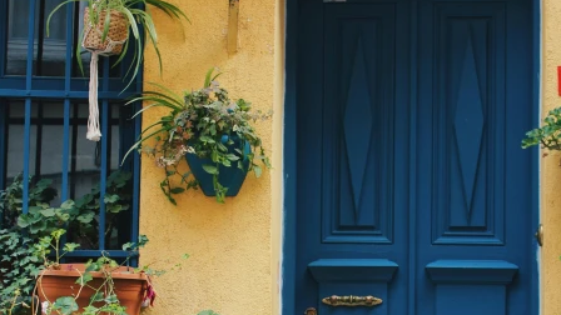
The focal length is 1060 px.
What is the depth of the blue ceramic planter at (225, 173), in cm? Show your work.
Opposite edges: (186, 163), (249, 163)
Actual span ≈ 24.4 cm
Span in pixels = 249 - 186 = 63 px
Depth = focal length × actual span / span in pixels = 1060 × 24.4 / 63 = 410.5 cm
